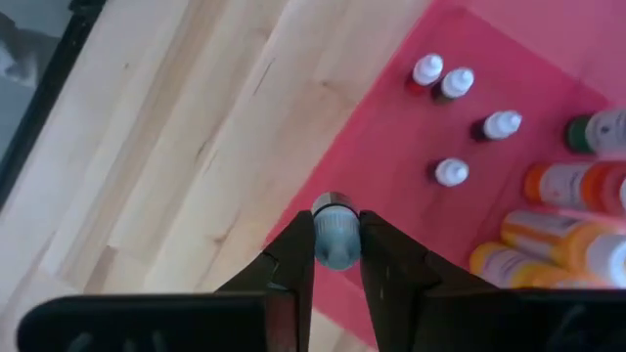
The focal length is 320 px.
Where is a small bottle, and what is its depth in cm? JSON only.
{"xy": [453, 87], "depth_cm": 21.3}
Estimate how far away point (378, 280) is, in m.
0.086
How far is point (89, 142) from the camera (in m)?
0.269
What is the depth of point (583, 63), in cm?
24.5
